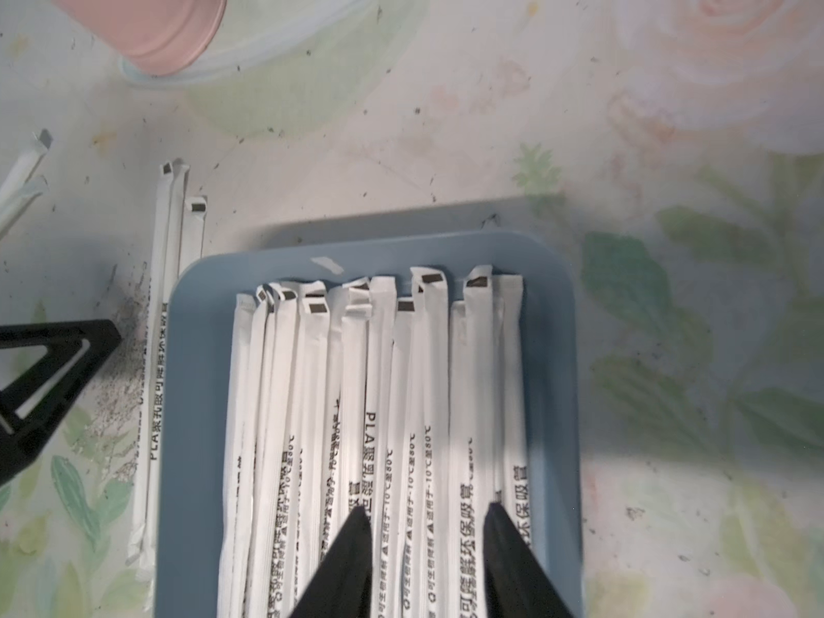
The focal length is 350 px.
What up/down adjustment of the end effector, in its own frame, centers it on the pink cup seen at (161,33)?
up: 14.0 cm

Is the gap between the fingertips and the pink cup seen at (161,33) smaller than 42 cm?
yes

